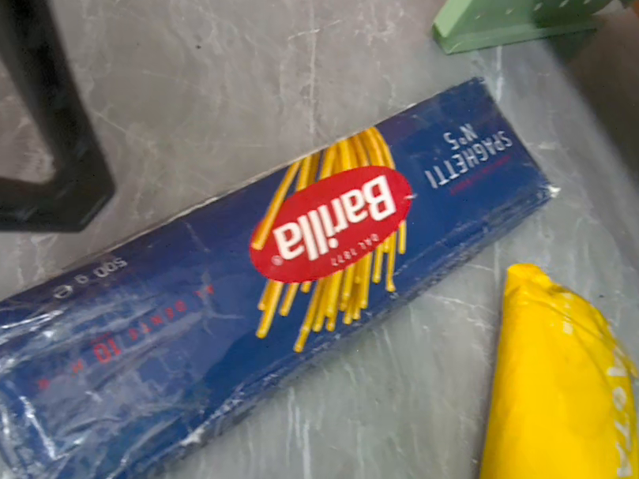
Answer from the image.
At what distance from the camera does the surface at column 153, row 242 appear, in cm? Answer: 17.5 cm
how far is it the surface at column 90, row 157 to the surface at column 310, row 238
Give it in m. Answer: 0.092 m
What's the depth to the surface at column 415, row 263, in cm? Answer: 22.4 cm
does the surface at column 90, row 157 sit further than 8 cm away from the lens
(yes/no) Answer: yes
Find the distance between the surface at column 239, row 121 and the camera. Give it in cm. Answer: 26.1 cm
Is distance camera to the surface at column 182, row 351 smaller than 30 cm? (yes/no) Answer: yes
